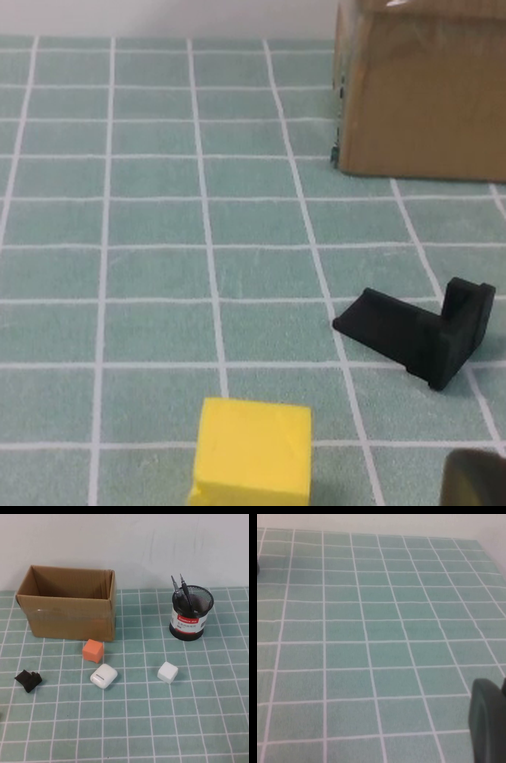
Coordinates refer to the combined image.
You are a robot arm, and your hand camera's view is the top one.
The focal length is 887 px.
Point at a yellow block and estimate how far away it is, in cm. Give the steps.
Pixel: (251, 477)
Edges: (193, 470), (309, 486)
Apparent size = √((309 − 193)² + (486 − 470)²) = 117 px
True size ≈ 3.4 cm
Depth = focal length × true size / apparent size = 887 × 3.4 / 117 = 25.8 cm
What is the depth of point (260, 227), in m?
0.418
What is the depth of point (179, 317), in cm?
36.8
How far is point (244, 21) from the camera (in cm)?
57.5
